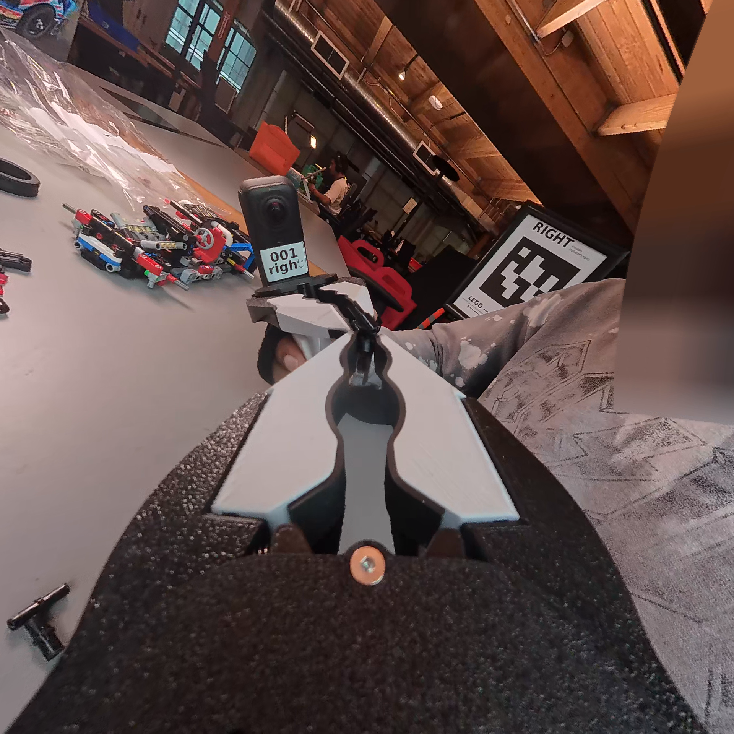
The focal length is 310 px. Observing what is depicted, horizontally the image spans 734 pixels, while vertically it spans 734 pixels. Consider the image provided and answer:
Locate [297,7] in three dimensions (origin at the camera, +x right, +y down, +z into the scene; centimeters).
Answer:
(-107.6, -560.9, 480.4)

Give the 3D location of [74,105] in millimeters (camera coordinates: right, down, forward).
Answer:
(-398, -355, 418)

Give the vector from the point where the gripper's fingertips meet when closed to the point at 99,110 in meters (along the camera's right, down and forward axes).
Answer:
(-0.417, -0.385, 0.327)

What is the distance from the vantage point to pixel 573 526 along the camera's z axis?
0.202ft

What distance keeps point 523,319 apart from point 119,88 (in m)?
1.203

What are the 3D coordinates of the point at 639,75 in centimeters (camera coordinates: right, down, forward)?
(259.6, -277.8, 293.1)

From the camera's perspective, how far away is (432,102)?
499.2 centimetres

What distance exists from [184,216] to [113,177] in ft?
0.333

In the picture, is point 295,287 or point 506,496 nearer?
point 506,496

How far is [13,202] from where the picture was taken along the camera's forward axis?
0.281 m

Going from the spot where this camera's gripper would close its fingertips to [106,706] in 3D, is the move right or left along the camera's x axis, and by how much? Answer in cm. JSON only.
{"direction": "left", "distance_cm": 3.2}

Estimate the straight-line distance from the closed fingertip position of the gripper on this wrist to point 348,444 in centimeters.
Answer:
19.9

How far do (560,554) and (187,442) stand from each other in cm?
22.0

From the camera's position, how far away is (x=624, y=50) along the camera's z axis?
283.9 centimetres

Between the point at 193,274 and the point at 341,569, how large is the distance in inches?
15.46

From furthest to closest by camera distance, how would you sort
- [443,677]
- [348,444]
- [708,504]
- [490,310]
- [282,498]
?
[490,310]
[348,444]
[708,504]
[282,498]
[443,677]

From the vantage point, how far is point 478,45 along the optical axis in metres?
3.091

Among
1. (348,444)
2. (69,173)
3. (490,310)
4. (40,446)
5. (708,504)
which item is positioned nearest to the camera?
(40,446)

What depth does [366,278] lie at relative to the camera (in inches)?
39.02

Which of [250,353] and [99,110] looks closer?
[250,353]

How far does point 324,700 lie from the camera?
3.9 centimetres

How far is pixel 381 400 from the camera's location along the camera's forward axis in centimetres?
39.8

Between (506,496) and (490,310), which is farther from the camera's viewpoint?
(490,310)

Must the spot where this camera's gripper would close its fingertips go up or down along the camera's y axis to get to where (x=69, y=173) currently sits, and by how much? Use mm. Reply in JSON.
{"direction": "up", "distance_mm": 226}

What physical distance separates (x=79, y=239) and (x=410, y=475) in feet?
1.198

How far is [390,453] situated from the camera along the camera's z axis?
7.7 centimetres

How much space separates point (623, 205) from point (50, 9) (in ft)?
17.444
